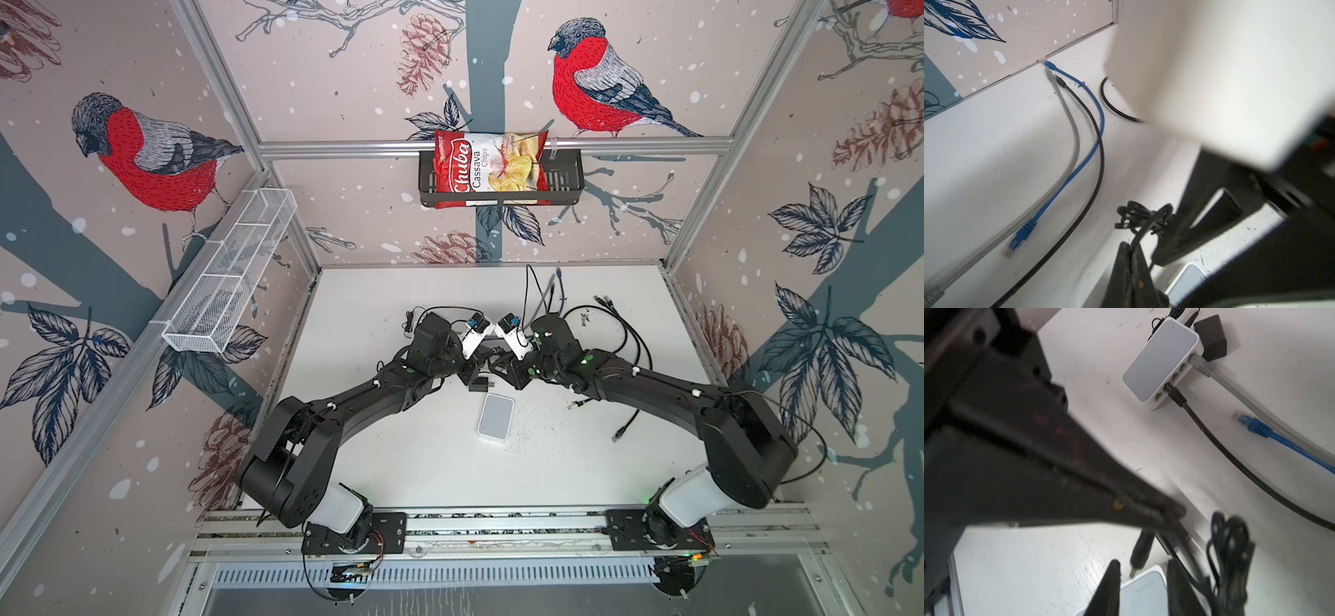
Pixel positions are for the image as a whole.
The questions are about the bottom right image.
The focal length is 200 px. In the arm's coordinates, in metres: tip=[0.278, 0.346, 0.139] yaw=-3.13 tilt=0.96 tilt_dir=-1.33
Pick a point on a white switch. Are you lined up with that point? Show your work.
White switch: pixel (1146, 590)
Spot straight below the gripper: (1180, 564)
Gap right in the image ≈ -0.029 m
Gap up in the image ≈ -0.021 m
Image right, in the arm's axes = (cos(yaw), sin(yaw)) = (cos(-3.13), sin(-3.13)) = (-1.000, -0.012)
Image up, in the arm's axes = (-sin(yaw), cos(yaw)) = (0.012, -1.000)
Move = gap right × image right + gap up × image up = -0.029 × (-1.000, -0.012) + (-0.021) × (0.012, -1.000) = (0.029, 0.021) m
Goal = tip + move = (0.278, 0.346) + (0.029, 0.021) = (0.307, 0.367) m
Length of the move = √(0.029² + 0.021²) = 0.036 m
Lined up (within 0.02 m)? 0.036 ≥ 0.02, so no
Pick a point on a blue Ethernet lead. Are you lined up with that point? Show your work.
Blue Ethernet lead: pixel (1260, 427)
Spot straight below the gripper: (1180, 564)
Gap right in the image ≈ 0.097 m
Gap up in the image ≈ 0.122 m
Image right, in the arm's axes = (cos(yaw), sin(yaw)) = (cos(-3.13), sin(-3.13)) = (-1.000, -0.012)
Image up, in the arm's axes = (-sin(yaw), cos(yaw)) = (0.012, -1.000)
Move = gap right × image right + gap up × image up = 0.097 × (-1.000, -0.012) + 0.122 × (0.012, -1.000) = (-0.096, -0.123) m
Goal = tip + move = (0.278, 0.346) + (-0.096, -0.123) = (0.182, 0.223) m
Length of the move = √((-0.096)² + (-0.123)²) = 0.156 m
Lined up (within 0.02 m)? 0.156 ≥ 0.02, so no
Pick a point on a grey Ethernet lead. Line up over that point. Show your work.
Grey Ethernet lead: pixel (1203, 368)
Spot straight below the gripper: (1180, 564)
Gap right in the image ≈ 0.048 m
Gap up in the image ≈ 0.193 m
Image right, in the arm's axes = (cos(yaw), sin(yaw)) = (cos(-3.13), sin(-3.13)) = (-1.000, -0.012)
Image up, in the arm's axes = (-sin(yaw), cos(yaw)) = (0.012, -1.000)
Move = gap right × image right + gap up × image up = 0.048 × (-1.000, -0.012) + 0.193 × (0.012, -1.000) = (-0.046, -0.194) m
Goal = tip + move = (0.278, 0.346) + (-0.046, -0.194) = (0.232, 0.152) m
Length of the move = √((-0.046)² + (-0.194)²) = 0.199 m
Already lined up (within 0.02 m)? 0.199 ≥ 0.02, so no
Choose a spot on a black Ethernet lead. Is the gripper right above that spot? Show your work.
Black Ethernet lead: pixel (1177, 395)
Spot straight below the gripper: (1180, 564)
Gap right in the image ≈ 0.014 m
Gap up in the image ≈ 0.173 m
Image right, in the arm's axes = (cos(yaw), sin(yaw)) = (cos(-3.13), sin(-3.13)) = (-1.000, -0.012)
Image up, in the arm's axes = (-sin(yaw), cos(yaw)) = (0.012, -1.000)
Move = gap right × image right + gap up × image up = 0.014 × (-1.000, -0.012) + 0.173 × (0.012, -1.000) = (-0.012, -0.173) m
Goal = tip + move = (0.278, 0.346) + (-0.012, -0.173) = (0.266, 0.173) m
Length of the move = √((-0.012)² + (-0.173)²) = 0.173 m
Lined up (within 0.02 m)? 0.173 ≥ 0.02, so no
